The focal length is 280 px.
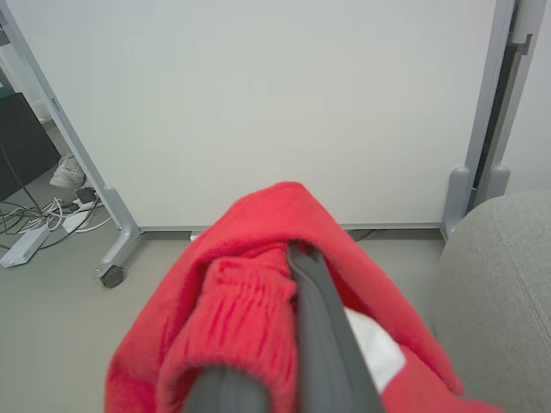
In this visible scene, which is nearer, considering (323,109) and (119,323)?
(323,109)

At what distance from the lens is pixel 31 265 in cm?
101.1

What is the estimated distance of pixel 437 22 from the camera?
18.03 inches

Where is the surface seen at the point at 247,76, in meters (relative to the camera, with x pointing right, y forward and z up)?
(-0.060, 0.579, 0.270)

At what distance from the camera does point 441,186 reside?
25.24 inches

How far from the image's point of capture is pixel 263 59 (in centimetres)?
55.2

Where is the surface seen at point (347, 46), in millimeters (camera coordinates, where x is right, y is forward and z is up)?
(133, 508, 299)

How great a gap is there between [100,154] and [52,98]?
0.551 ft

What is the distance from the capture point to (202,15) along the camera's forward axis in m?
0.528

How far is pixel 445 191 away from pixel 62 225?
4.668 feet

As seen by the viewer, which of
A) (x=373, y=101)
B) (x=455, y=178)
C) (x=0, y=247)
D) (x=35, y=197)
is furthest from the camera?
(x=35, y=197)

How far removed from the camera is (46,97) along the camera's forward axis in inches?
27.40

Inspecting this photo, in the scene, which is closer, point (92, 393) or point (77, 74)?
point (92, 393)

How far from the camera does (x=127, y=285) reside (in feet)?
2.743

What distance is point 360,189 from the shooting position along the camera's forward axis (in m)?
0.689

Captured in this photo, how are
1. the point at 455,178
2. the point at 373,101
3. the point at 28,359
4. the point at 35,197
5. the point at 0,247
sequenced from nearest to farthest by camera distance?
the point at 373,101 → the point at 455,178 → the point at 28,359 → the point at 0,247 → the point at 35,197

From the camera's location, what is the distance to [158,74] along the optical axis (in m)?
0.613

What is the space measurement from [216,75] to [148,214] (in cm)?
50.6

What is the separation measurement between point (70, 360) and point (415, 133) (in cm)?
94.9

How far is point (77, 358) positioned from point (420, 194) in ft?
3.006

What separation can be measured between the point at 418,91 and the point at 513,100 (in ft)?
0.590

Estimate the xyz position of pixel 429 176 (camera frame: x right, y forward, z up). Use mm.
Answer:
(355, 631, 70)
